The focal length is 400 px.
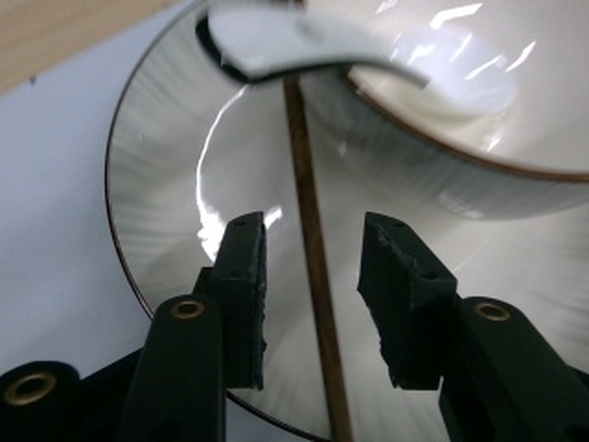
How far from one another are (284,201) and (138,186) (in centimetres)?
5.1

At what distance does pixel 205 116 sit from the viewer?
0.506ft

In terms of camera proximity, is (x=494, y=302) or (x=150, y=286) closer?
(x=494, y=302)

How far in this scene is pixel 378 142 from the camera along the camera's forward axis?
93 millimetres

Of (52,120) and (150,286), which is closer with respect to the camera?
(150,286)

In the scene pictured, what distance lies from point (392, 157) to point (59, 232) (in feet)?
0.403

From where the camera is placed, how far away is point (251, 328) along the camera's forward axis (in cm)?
7.2

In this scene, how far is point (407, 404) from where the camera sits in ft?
0.381

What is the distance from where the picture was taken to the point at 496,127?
0.512 ft

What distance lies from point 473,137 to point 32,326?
0.174 metres

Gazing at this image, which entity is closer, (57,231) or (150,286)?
(150,286)

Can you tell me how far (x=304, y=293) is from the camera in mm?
136

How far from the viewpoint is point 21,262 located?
13.9 centimetres

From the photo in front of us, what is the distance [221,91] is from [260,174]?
0.038 m

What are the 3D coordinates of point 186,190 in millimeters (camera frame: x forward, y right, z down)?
(142, -39, -11)

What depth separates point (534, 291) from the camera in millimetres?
138

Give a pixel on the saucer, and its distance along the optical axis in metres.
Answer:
(164, 185), 0.137 metres

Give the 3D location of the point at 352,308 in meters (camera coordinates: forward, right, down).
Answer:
(0.135, 0.019, 0.029)
